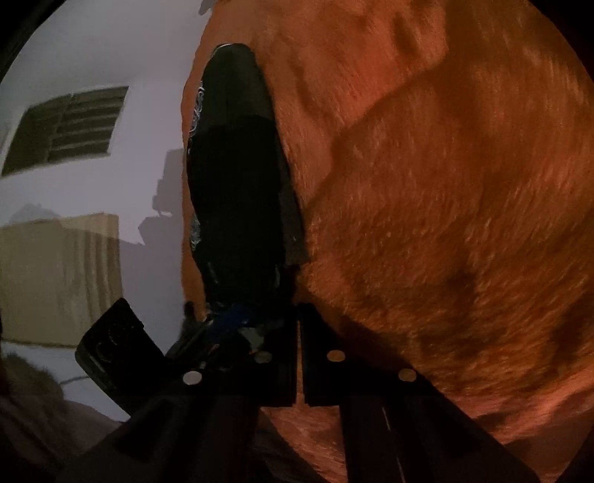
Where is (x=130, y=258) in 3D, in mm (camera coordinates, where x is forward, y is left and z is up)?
(823, 730, -35)

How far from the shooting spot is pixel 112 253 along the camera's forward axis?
774mm

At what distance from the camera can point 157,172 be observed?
35.54 inches

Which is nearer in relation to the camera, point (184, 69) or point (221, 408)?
point (221, 408)

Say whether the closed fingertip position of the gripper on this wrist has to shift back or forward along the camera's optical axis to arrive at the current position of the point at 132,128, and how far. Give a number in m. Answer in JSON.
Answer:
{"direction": "forward", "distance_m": 0.724}

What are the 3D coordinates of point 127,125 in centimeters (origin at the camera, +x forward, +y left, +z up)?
(84.0, 89.8, 66.5)

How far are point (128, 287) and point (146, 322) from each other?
179mm

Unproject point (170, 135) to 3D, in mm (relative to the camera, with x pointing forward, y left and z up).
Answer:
(942, 642, 592)

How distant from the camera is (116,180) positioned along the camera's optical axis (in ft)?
2.644

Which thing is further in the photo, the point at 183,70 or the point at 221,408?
the point at 183,70

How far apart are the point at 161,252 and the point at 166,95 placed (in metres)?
0.879

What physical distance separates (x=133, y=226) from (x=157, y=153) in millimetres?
380

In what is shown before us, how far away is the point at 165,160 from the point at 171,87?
448 mm

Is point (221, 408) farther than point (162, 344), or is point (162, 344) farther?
point (162, 344)

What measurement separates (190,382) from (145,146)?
1.228 metres

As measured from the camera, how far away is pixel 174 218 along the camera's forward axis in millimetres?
926

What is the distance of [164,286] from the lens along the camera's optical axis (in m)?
0.880

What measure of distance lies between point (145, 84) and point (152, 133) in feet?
1.021

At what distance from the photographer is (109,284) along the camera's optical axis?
29.55 inches

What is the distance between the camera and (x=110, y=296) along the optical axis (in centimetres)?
74.6

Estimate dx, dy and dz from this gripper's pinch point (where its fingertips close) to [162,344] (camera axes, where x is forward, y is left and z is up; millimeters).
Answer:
(720, 606, -393)

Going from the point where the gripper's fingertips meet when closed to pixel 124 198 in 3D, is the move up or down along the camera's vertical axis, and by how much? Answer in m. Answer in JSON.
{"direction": "up", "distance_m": 0.275}

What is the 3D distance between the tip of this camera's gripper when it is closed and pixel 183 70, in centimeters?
129.2

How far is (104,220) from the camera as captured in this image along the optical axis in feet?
2.508

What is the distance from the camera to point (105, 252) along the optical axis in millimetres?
757
